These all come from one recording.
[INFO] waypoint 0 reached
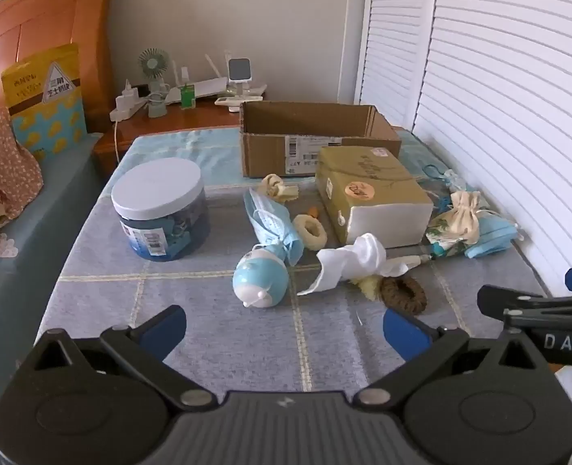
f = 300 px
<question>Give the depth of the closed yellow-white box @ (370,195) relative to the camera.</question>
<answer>Roughly 28.8 cm.</answer>
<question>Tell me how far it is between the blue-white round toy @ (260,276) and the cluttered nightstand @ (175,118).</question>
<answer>Roughly 70.5 cm.</answer>
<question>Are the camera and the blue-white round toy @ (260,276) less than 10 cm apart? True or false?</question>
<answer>False.</answer>
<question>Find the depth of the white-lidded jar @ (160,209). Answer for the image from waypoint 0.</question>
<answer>Roughly 25.8 cm.</answer>
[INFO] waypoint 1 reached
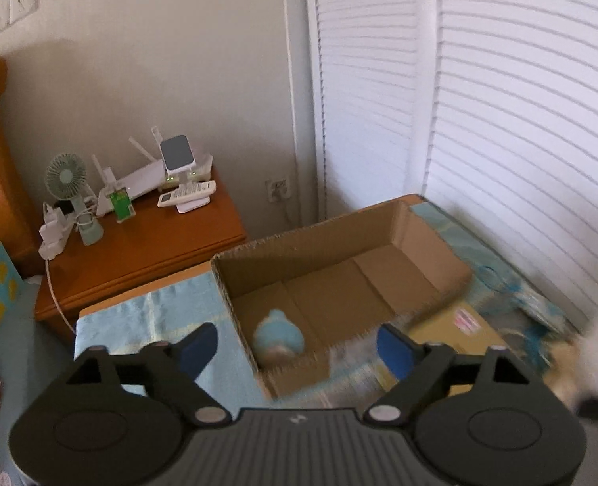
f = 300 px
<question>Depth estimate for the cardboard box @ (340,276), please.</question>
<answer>Roughly 33.9 cm.</answer>
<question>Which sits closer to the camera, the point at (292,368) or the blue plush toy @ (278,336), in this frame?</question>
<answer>The point at (292,368).</answer>
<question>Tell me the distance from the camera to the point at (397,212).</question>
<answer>Roughly 34.4 cm.</answer>
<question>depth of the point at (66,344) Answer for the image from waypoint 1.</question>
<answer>Roughly 47.5 cm.</answer>
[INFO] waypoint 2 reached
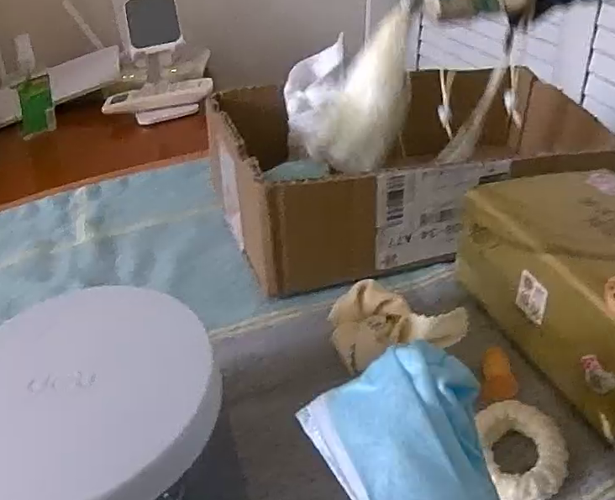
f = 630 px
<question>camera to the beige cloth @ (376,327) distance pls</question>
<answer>Roughly 25.7 cm.</answer>
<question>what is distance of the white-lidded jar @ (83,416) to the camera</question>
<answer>Roughly 17.3 cm.</answer>
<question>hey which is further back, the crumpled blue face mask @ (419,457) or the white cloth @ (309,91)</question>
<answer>The white cloth.</answer>
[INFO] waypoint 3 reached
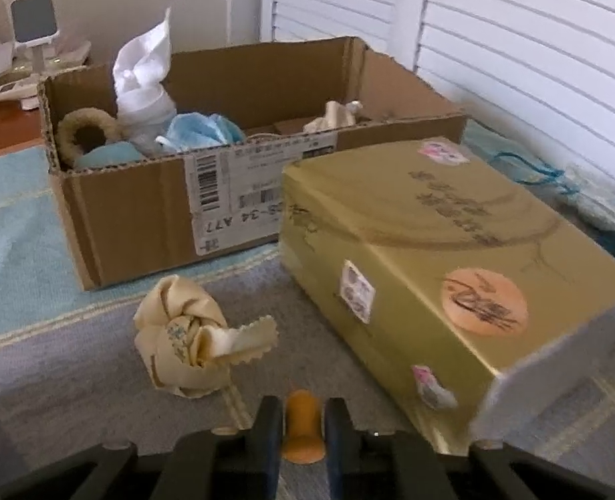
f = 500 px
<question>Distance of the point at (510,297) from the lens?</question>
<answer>Roughly 15.3 cm.</answer>
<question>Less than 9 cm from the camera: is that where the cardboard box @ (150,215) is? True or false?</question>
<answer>False.</answer>
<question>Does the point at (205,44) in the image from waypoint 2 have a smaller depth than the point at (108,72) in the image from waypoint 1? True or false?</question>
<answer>False.</answer>
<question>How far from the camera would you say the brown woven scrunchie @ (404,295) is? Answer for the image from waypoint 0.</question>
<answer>Roughly 26.5 cm.</answer>
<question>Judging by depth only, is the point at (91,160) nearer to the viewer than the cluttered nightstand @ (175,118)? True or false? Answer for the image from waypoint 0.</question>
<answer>True.</answer>
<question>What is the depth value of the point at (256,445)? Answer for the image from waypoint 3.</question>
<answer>Roughly 9.7 cm.</answer>
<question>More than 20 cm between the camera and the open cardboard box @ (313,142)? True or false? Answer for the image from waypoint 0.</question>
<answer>True.</answer>
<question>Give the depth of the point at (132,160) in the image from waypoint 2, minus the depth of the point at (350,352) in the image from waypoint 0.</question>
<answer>41.3 cm.</answer>
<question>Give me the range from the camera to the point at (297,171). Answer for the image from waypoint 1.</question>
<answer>Roughly 97.9 cm.</answer>
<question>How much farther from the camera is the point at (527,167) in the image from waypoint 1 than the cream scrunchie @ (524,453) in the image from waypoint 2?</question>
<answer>5.4 cm.</answer>
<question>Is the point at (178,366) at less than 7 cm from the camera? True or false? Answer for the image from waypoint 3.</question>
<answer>False.</answer>
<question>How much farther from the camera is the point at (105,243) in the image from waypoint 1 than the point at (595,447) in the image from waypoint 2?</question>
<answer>31.4 cm.</answer>
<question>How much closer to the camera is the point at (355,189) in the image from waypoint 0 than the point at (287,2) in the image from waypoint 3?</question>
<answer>51.8 cm.</answer>
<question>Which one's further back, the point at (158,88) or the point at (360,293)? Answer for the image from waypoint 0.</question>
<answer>The point at (158,88).</answer>
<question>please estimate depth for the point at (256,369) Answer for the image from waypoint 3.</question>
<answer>Roughly 19.9 cm.</answer>
